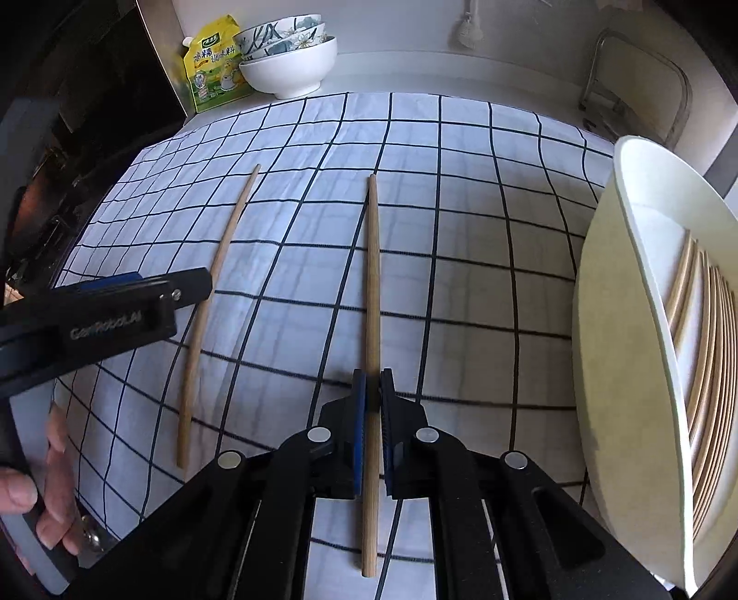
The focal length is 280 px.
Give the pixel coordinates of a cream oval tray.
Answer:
(614,369)

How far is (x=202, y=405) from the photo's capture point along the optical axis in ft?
0.431

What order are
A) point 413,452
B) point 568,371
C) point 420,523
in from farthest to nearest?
point 568,371, point 420,523, point 413,452

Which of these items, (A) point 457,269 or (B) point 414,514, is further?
(A) point 457,269

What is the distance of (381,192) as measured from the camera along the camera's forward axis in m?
0.185

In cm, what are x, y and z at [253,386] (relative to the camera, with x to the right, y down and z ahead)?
(-6.0, 3.7, 13.5)

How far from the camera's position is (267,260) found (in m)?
0.168

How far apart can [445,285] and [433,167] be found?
0.106m

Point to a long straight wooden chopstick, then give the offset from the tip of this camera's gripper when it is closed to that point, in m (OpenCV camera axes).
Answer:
(372, 296), offset (0.000, -0.046, 0.020)

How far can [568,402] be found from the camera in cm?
11.4

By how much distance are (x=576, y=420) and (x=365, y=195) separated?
18.9cm

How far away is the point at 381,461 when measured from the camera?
0.115 meters

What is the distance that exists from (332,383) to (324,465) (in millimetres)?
64

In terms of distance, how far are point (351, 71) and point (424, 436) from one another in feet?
1.652

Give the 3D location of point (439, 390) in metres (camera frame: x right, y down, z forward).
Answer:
(0.032, 0.035, 0.126)

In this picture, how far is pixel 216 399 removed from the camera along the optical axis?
133 mm

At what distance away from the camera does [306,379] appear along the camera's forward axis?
0.440 feet

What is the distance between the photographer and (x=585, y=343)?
0.097 meters

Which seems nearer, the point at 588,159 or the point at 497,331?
the point at 497,331

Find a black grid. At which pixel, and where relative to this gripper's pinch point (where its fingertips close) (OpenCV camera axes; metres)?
[461, 222], offset (0.057, -0.095, 0.038)
